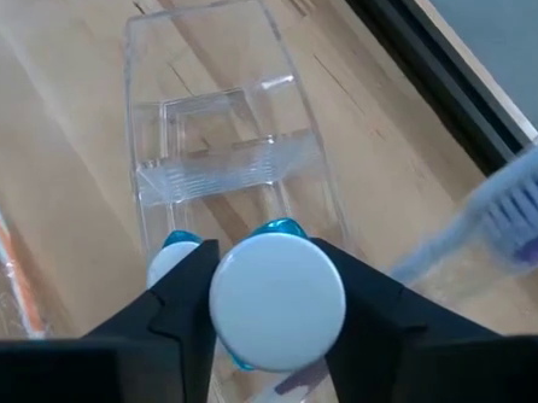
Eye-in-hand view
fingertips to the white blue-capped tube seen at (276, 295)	1.7 in.
